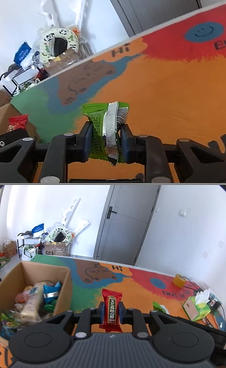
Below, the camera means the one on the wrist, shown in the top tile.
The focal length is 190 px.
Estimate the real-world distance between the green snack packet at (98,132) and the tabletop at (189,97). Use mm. About 189 mm, straight-line.
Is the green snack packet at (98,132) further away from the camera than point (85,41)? No.
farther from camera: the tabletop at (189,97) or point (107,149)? The tabletop at (189,97) sits farther back.
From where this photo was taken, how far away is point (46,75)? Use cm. It's about 201.6 cm away.
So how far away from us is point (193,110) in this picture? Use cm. It's 24.3 cm away.
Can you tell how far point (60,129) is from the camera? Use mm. 352 mm, roughly.
